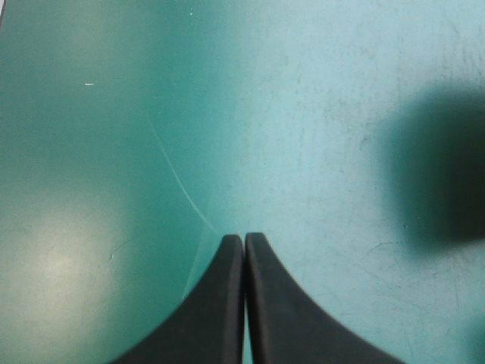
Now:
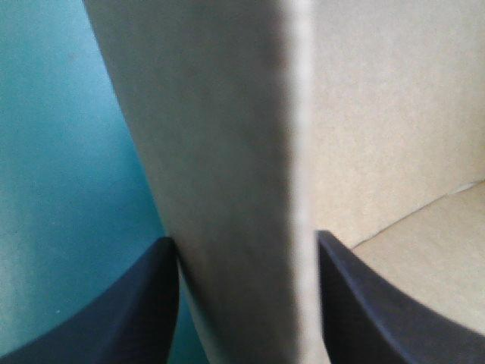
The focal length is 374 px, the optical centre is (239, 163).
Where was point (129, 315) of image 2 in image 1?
on the gripper
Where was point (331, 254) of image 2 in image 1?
on the gripper
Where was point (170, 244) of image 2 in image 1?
on the gripper
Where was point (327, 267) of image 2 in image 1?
on the gripper
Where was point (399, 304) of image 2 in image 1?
on the gripper
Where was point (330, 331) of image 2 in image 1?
on the gripper
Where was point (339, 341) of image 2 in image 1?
on the gripper
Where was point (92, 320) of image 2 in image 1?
on the gripper
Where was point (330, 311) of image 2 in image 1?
on the gripper
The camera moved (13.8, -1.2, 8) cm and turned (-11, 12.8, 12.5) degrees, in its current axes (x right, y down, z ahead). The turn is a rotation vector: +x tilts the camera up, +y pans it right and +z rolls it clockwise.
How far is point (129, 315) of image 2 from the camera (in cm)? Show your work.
Same point in image 1: it moves with the camera, so can't triangulate
Depth by eye ≈ 7.5 cm
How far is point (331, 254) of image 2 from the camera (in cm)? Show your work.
Same point in image 1: it moves with the camera, so can't triangulate
Depth by eye ≈ 9.9 cm
